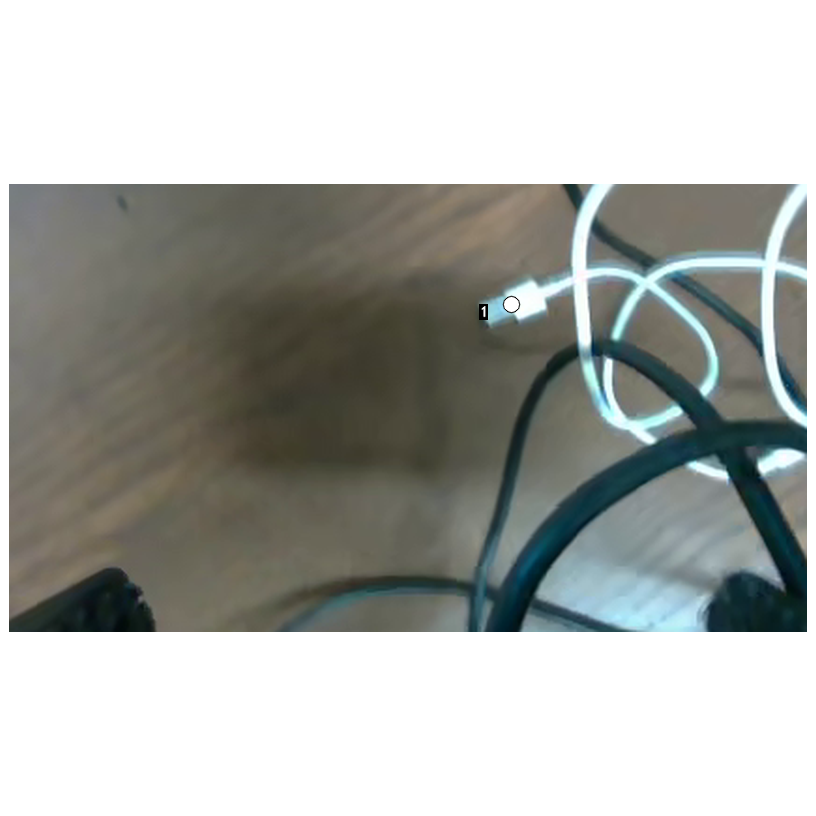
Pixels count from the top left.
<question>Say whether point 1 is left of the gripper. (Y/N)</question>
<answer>N</answer>
